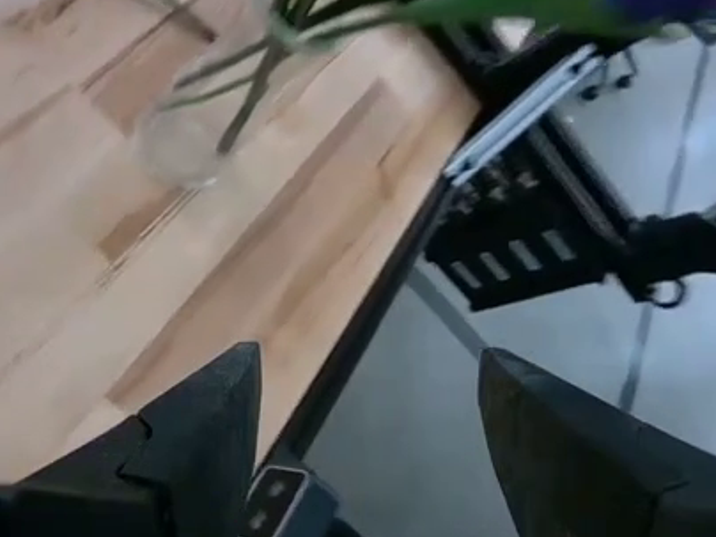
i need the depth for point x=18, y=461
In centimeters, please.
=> Roughly 25 cm from the viewpoint.
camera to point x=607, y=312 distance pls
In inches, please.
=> It's about 91 in away.
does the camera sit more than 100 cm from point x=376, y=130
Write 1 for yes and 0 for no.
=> 0
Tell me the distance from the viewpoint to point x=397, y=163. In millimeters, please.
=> About 469 mm.
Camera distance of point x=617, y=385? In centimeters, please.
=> Roughly 222 cm from the viewpoint.
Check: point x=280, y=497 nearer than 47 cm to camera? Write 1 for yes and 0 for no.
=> 1
